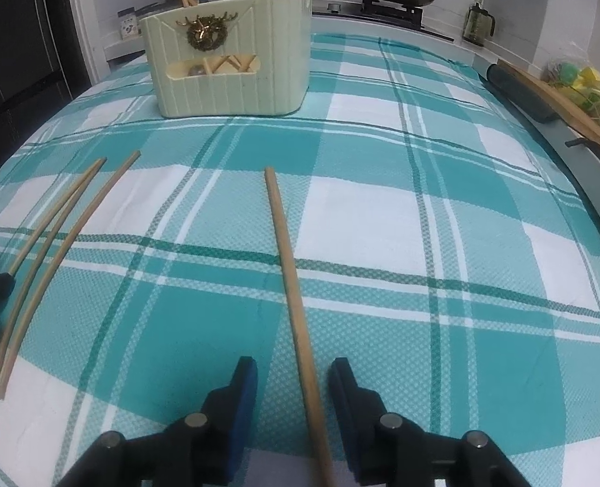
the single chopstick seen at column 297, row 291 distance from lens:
14.4 centimetres
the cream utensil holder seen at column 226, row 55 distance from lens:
21.9 centimetres
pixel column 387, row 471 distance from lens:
5.7 centimetres
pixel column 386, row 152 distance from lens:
23.2 centimetres
